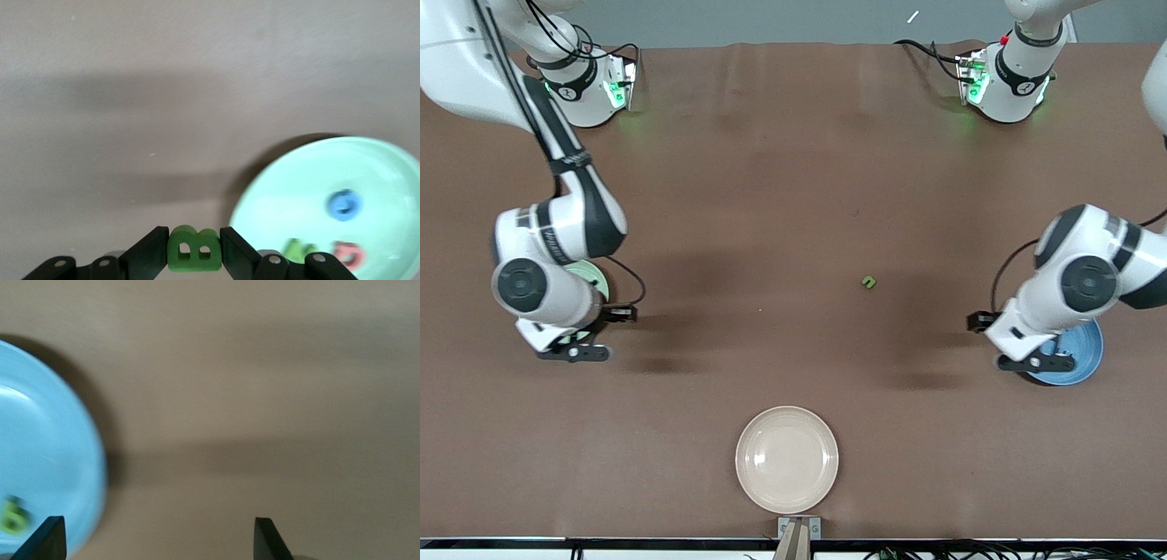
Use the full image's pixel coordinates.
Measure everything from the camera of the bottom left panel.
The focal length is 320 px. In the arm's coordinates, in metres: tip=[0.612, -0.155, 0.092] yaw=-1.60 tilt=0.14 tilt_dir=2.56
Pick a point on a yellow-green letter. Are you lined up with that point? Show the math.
Yellow-green letter: pixel (12, 515)
Where the gripper would land: (175, 465)
Error right in the image ~ -0.140 m
Error up in the image ~ -0.042 m
Image right, in the arm's axes = (cos(yaw), sin(yaw)) = (cos(-1.60), sin(-1.60)) = (-0.029, -1.000)
Image up, in the arm's axes = (-sin(yaw), cos(yaw)) = (1.000, -0.029)
Move = error right * image right + error up * image up = -0.140 * (-0.029, -1.000) + (-0.042) * (1.000, -0.029) = (-0.038, 0.141) m
Target = tip + move = (0.612, -0.155) + (-0.038, 0.141) = (0.574, -0.014) m
Length of the move = sqrt((-0.038)**2 + 0.141**2) = 0.146 m
Lined up (within 0.02 m)? 0.146 >= 0.02, so no
